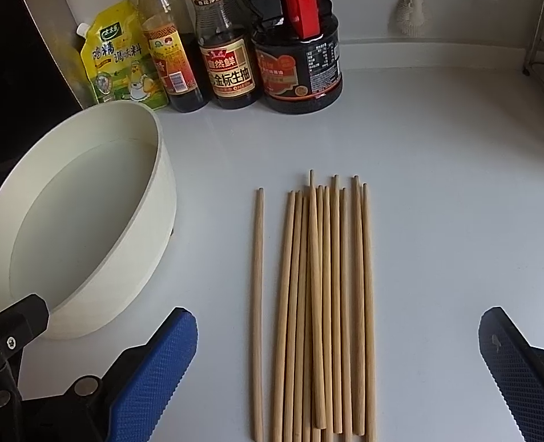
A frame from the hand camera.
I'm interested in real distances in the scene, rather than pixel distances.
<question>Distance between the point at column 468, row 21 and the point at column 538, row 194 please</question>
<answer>10.3 inches.</answer>
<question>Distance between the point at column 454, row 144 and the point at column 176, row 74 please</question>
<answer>13.8 inches.</answer>
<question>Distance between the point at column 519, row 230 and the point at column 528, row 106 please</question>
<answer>8.2 inches.</answer>
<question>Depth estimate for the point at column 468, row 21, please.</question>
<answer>14.4 inches.</answer>
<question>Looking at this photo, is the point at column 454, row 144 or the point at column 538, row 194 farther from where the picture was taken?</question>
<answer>The point at column 454, row 144.</answer>
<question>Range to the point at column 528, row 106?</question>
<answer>13.9 inches.</answer>
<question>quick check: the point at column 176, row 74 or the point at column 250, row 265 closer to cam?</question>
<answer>The point at column 250, row 265.</answer>
